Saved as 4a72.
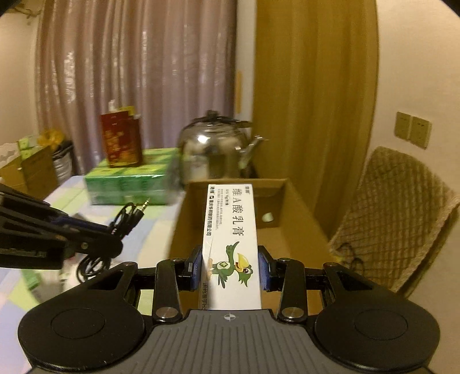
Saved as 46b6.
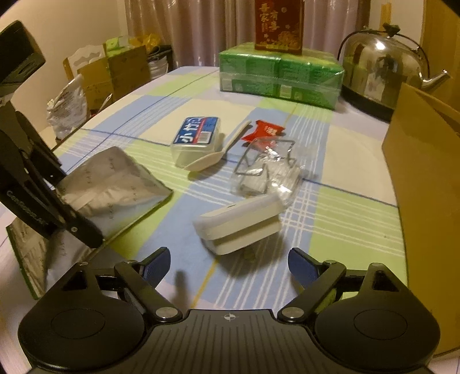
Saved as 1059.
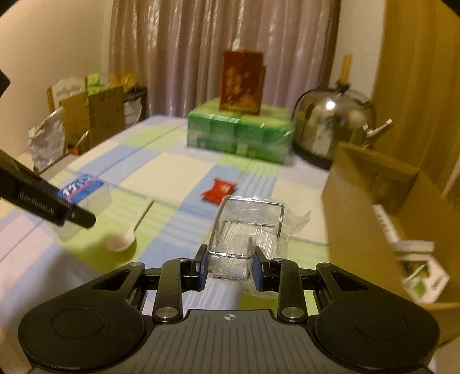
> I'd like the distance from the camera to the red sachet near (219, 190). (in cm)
38.8
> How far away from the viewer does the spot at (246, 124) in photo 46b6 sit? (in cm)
33.2
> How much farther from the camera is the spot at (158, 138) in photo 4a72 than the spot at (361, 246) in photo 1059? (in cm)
134.9
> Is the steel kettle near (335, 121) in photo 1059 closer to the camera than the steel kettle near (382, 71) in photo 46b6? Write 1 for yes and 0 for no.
0
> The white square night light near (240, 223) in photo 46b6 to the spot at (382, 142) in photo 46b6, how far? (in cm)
35.5
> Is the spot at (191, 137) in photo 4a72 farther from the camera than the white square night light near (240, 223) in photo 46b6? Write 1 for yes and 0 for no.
1
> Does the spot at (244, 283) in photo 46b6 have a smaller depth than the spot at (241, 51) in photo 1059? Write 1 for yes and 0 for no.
1
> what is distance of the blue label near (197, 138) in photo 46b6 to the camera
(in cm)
26.3
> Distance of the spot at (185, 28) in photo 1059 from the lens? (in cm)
117.3
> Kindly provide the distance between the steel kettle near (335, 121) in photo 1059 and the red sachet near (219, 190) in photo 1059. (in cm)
37.1
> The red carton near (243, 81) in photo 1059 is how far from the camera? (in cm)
48.4
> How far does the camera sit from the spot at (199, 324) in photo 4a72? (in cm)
5.2
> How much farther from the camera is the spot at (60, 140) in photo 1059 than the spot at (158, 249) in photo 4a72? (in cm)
44.7
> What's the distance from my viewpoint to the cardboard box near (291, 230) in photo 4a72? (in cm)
43.7
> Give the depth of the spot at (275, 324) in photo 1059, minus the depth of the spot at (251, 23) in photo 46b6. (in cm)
-101.3
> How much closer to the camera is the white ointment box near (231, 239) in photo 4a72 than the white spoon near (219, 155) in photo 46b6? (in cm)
12.3
